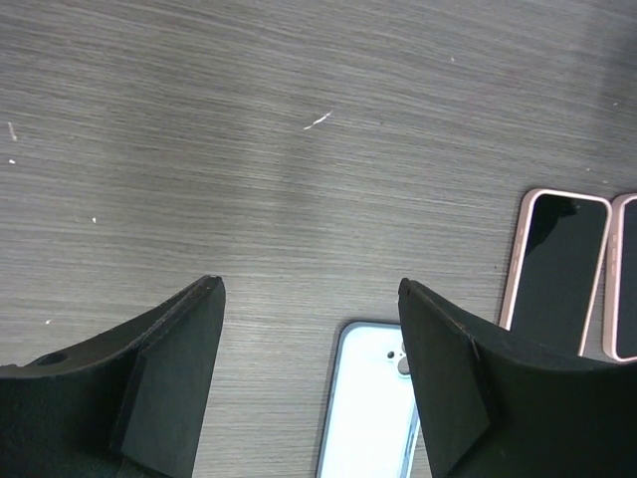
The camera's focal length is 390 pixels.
Pixel (x=90, y=383) appears at a camera distance of 2.4 inches.
Along the camera's viewing axis, pixel (x=175, y=32) is 9.5 inches out.
Pixel (x=567, y=244) is at a depth of 12.6 inches.
The distance of pixel (x=567, y=244) from pixel (x=90, y=383) is about 13.9 inches.
Pixel (x=284, y=313) and pixel (x=80, y=279) sit about 5.4 inches from each other.
Between pixel (x=530, y=425) and pixel (x=80, y=279), the more distant from the lens is pixel (x=80, y=279).
The z-distance from the camera to pixel (x=284, y=313) is 11.2 inches.
From pixel (x=530, y=425) to pixel (x=175, y=32) it is 10.7 inches.
